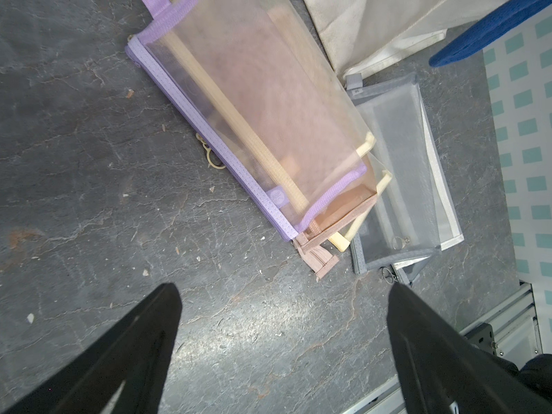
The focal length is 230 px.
With the surface at (360, 159) set to zero depth, the surface at (439, 291) sits at 14.5 cm.
With the surface at (367, 46) set to zero depth, the surface at (474, 250) sits at 16.1 cm.
The surface at (77, 55) lies at roughly 20.4 cm from the camera.
The distance separating the surface at (367, 46) and the surface at (474, 250) is roughly 41.7 cm.
The picture puts the surface at (138, 238) at a depth of 21.6 cm.
Seen from the camera, the surface at (126, 97) lies at a depth of 21.8 cm.
